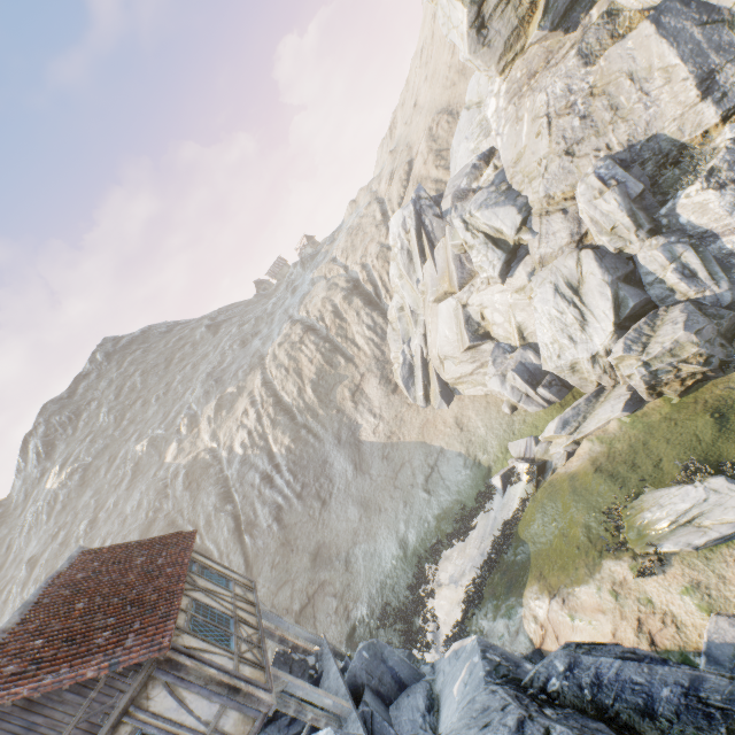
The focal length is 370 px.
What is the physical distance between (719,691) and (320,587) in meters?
25.0

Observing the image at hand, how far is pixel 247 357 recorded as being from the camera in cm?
6141

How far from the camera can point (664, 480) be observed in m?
12.5

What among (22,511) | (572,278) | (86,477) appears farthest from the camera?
(22,511)

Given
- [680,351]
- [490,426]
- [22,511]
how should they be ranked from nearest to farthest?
[680,351] < [490,426] < [22,511]

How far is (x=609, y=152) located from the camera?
17.0 meters

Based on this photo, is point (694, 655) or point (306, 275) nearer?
point (694, 655)

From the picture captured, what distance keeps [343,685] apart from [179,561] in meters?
6.52

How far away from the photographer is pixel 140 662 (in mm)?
7781

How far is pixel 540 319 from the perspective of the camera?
19922mm

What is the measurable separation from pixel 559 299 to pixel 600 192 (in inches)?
195

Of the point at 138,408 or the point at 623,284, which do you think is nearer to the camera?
the point at 623,284

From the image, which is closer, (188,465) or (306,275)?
(188,465)

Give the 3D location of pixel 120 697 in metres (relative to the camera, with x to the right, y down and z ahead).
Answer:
(-5.09, 6.79, 7.56)

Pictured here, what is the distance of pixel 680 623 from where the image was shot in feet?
32.0

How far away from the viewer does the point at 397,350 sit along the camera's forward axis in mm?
34469

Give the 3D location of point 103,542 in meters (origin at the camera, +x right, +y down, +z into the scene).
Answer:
(-35.12, 23.34, 48.97)

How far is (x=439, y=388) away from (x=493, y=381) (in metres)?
5.56

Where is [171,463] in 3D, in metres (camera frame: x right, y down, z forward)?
(-28.42, 13.92, 53.34)

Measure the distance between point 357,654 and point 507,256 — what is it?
68.4 feet

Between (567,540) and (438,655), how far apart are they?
8894 millimetres

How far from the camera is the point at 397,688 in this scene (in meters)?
12.5

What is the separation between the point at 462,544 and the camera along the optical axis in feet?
66.8
